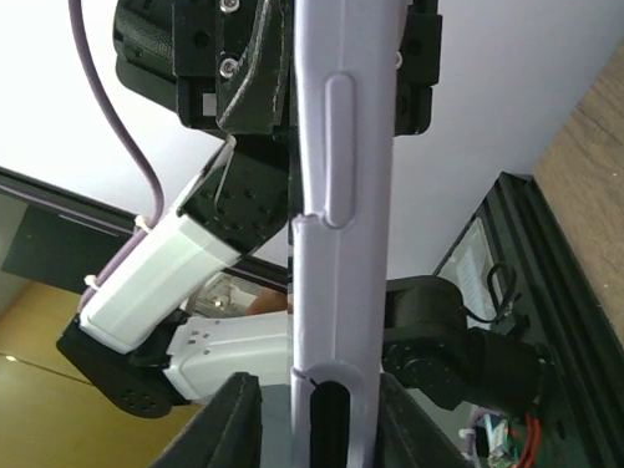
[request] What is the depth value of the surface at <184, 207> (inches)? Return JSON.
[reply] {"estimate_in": 12.5}
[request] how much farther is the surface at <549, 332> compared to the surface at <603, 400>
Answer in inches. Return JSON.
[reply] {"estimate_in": 2.9}
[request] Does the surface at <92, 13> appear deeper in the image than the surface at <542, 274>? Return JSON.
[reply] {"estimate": true}
